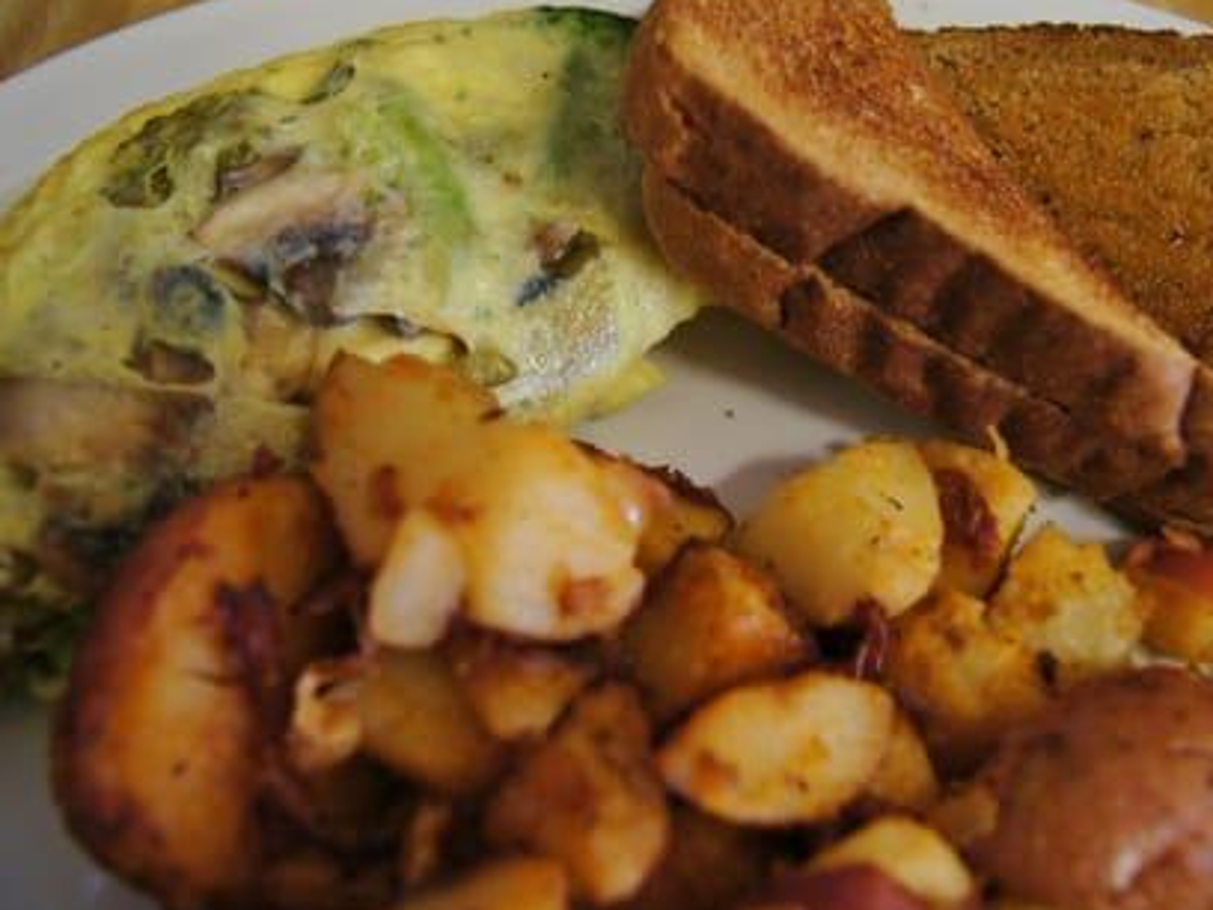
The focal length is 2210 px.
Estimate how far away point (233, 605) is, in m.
0.263
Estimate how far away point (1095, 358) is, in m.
0.317
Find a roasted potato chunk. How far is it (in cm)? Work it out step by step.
Location: (197, 700)
Opposite edges: (165, 905), (242, 480)
Apparent size = √((242 − 165)² + (905 − 480)²) = 432 px
Physical size ≈ 5.0 cm
Depth = focal length × physical size ÷ apparent size = 2210 × 5.0 ÷ 432 = 25.6 cm
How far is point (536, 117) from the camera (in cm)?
33.7
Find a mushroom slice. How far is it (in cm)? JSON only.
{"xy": [84, 423], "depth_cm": 29.1}
